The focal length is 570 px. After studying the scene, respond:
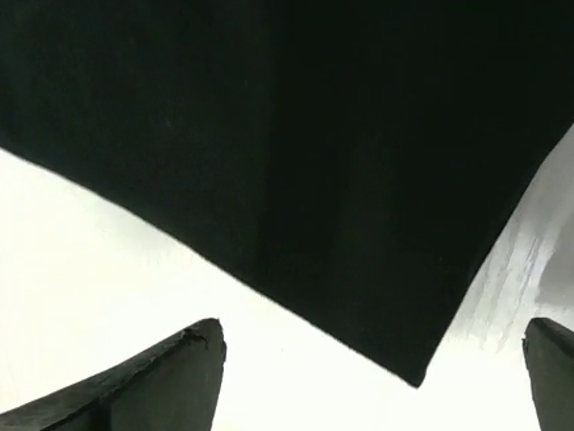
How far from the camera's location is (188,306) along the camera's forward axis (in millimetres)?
220

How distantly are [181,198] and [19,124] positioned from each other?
6.7cm

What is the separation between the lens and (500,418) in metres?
0.17

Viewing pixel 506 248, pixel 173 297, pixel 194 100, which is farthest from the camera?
pixel 173 297

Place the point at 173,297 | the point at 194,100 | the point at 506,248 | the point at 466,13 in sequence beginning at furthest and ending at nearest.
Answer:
1. the point at 173,297
2. the point at 194,100
3. the point at 506,248
4. the point at 466,13

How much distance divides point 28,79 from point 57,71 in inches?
0.59

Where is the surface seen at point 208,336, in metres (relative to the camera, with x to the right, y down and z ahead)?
(-0.018, 0.029, 0.141)

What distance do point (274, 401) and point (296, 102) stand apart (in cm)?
12.2

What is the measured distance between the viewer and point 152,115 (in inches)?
7.17

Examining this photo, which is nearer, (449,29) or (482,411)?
(449,29)

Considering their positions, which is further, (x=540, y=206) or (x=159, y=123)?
(x=159, y=123)

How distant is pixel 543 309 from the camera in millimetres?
149

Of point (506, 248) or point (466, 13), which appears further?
point (506, 248)

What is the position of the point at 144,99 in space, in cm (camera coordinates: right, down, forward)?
(-4.1, -3.4, 18.1)

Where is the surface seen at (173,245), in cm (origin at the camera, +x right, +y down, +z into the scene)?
(-3.9, 1.1, 21.0)

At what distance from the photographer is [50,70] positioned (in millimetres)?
196

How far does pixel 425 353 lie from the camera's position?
0.17 m

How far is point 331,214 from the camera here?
0.16m

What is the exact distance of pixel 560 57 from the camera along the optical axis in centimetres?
11.9

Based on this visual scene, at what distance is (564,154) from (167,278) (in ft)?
0.48

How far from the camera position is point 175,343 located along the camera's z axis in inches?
4.87

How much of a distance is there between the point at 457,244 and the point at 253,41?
0.08 metres

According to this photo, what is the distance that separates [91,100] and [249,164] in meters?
0.06
